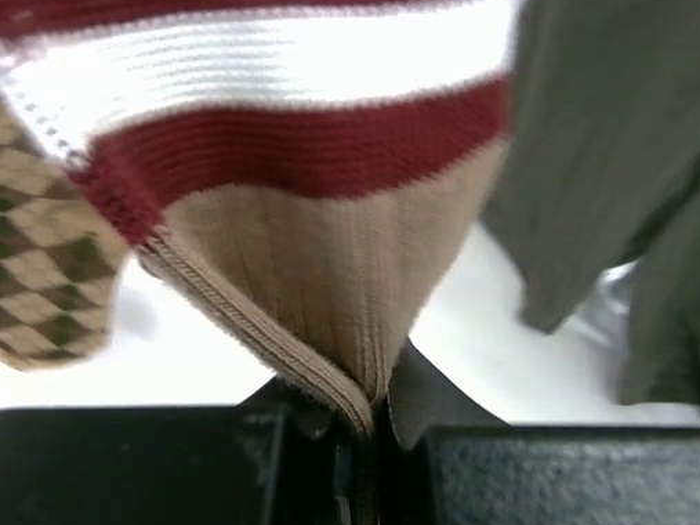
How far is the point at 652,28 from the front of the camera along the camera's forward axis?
323 mm

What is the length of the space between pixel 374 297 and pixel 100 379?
1.306 ft

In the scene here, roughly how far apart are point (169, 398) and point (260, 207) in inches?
14.57

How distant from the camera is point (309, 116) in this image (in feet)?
0.281

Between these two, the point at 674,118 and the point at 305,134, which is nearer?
the point at 305,134

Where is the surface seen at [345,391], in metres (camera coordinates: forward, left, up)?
(0.084, 0.001, -0.020)

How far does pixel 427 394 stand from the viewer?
0.086m

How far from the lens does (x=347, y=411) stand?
80 mm

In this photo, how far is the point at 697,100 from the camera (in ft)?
1.047

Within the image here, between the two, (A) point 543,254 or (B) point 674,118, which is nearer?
(B) point 674,118

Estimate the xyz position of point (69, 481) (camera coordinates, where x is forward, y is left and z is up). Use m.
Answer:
(0.033, 0.017, -0.013)

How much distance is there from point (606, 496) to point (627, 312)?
0.435 m

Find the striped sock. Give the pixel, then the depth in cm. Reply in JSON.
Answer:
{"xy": [257, 122], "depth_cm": 8.5}

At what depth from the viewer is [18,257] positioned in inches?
11.50

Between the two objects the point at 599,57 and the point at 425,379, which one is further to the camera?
the point at 599,57

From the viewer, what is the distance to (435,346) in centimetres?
47.3

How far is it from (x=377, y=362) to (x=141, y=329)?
409 millimetres

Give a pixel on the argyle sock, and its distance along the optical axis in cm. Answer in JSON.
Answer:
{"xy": [7, 231], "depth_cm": 28.2}

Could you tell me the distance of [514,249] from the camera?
1.696 feet
